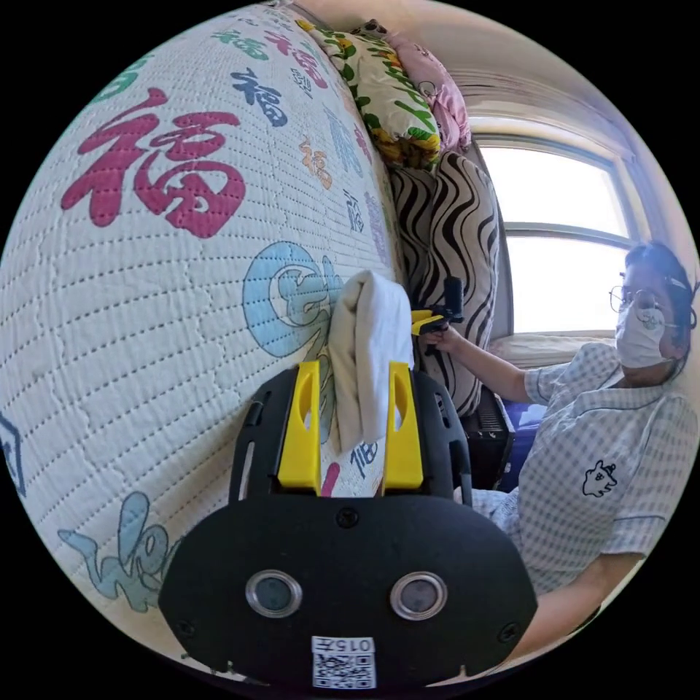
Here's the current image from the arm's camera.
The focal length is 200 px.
[request] From where this photo was taken, how far away is point x=441, y=311?
[reply] Its depth is about 45.5 cm.
[request] What's the camera depth reading for point x=477, y=337?
[reply] Depth: 67.0 cm.
[request] What is the depth value of point x=284, y=187?
[reply] Point x=284, y=187 sits about 12.6 cm away.
[request] I want the one farther from the camera, point x=370, y=519 or point x=253, y=191.
[reply] My answer is point x=253, y=191.
[request] Calculate the distance from point x=272, y=192 to point x=253, y=191.
[reply] Straight line: 2.1 cm.
[request] For this image, is point x=272, y=192 less than 6 cm away from the camera? (yes/no)
[reply] no
[request] Point x=277, y=261: less than 6.3 cm from camera? (yes/no)
[reply] no
[request] Determine the distance from point x=277, y=261 to point x=477, y=337.
[reply] Estimated: 74.5 cm.
